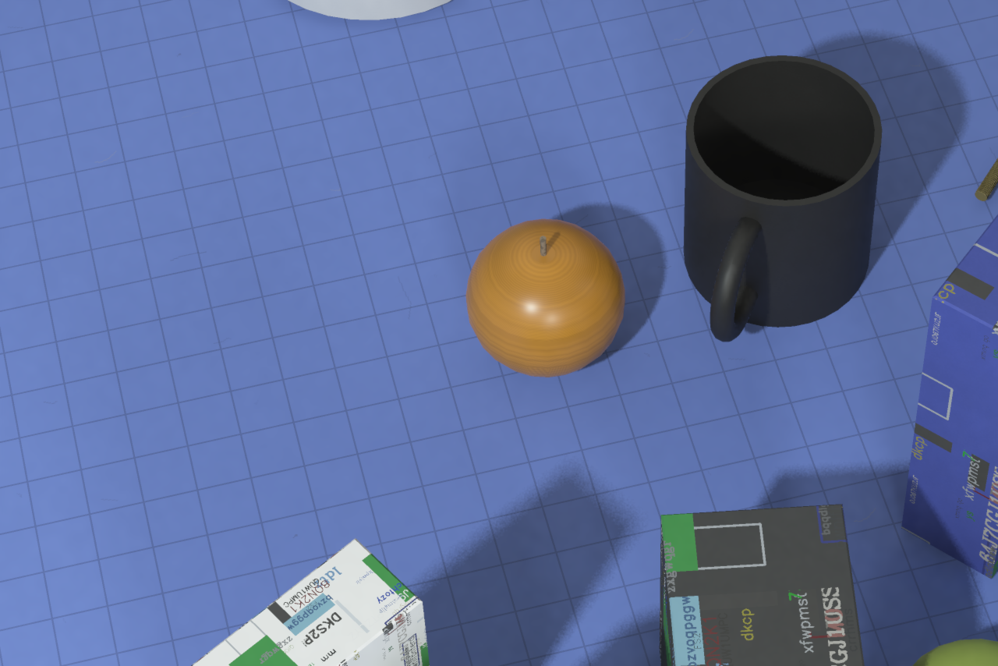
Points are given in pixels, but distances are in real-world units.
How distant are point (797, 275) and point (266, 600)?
0.831 feet

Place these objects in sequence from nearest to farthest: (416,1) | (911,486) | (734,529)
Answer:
(734,529), (911,486), (416,1)

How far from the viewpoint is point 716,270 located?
1236 mm

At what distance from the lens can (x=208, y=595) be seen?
3.886ft

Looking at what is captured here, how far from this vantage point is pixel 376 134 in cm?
132.0

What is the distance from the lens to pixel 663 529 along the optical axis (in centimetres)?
107.9

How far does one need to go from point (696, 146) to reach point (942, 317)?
0.196 m

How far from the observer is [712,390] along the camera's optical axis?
123.3 cm

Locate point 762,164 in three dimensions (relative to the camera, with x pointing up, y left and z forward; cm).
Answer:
(7.2, -11.3, 128.3)

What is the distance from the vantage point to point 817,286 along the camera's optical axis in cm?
123.1

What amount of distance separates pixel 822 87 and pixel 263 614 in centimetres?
37.5

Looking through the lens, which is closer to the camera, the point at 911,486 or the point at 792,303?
the point at 911,486

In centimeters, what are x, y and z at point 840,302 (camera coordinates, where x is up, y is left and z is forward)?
(1.3, -14.3, 125.1)

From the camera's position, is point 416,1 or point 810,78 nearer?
point 810,78

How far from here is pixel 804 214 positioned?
118.8 centimetres

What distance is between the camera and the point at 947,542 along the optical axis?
1.175m

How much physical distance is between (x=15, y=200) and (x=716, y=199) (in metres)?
0.317

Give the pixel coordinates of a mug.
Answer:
(782, 156)
